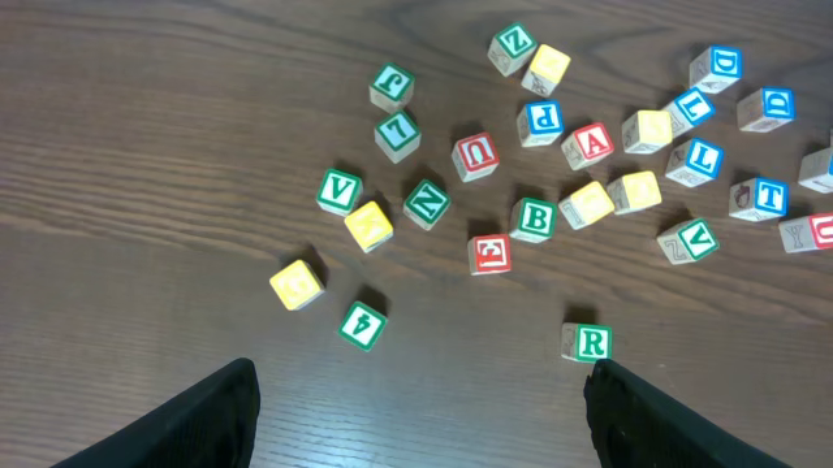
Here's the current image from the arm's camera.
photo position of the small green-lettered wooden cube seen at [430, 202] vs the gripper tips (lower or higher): higher
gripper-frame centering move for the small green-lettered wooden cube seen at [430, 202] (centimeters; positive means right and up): +0.9, -6.0
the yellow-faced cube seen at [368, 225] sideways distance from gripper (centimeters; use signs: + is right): -4.1
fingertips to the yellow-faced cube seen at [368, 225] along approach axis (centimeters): 24.6
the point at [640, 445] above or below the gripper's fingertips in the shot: below
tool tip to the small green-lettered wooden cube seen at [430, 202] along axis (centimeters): 26.0
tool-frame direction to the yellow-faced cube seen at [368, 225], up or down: down
